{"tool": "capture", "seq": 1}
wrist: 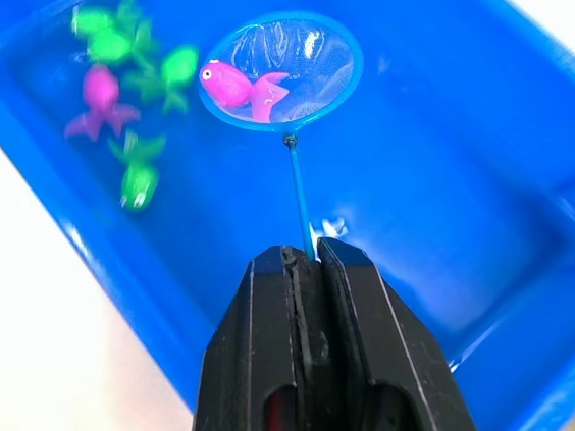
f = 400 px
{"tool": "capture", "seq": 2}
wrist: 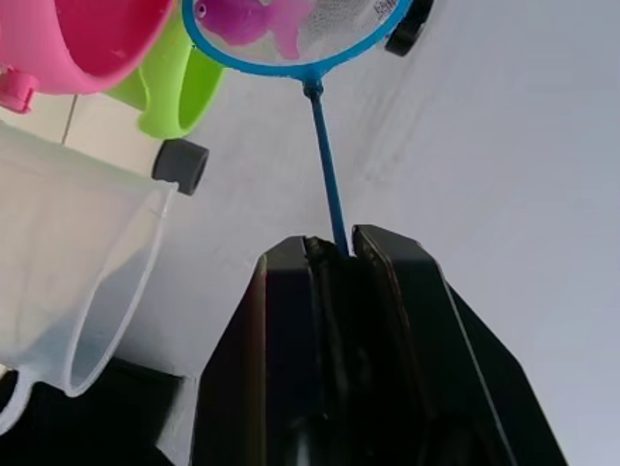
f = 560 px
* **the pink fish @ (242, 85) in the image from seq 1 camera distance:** 18.0 cm
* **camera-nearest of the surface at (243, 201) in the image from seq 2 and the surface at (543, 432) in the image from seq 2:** The surface at (543, 432) in the image from seq 2
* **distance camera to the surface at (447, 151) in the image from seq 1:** 20.2 cm
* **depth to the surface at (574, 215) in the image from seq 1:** 18.4 cm
